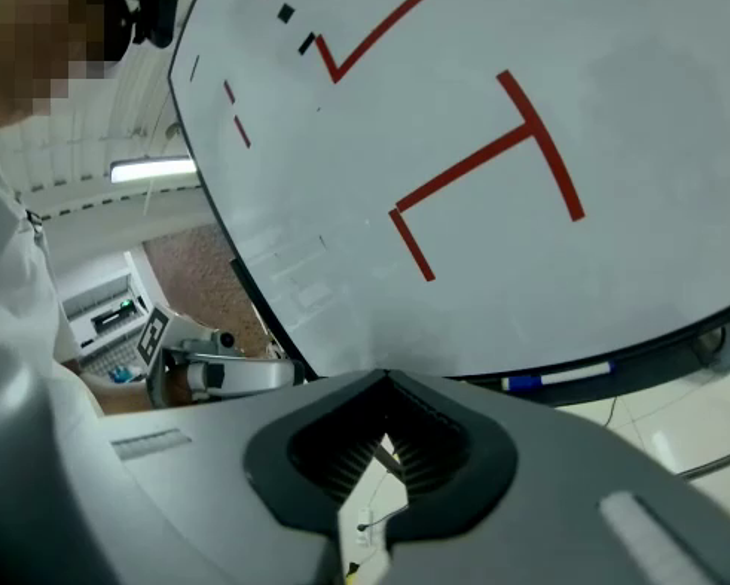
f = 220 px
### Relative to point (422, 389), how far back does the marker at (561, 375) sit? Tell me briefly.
Estimated 7.9 cm.

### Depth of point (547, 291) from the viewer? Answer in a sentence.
The camera is 15.7 cm from point (547, 291).

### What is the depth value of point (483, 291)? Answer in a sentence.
The depth is 19.2 cm.

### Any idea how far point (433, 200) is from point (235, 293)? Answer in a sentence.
It's about 453.8 cm.

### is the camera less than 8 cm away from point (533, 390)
no

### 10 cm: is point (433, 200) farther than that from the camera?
yes

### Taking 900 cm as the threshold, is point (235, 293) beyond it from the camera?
no

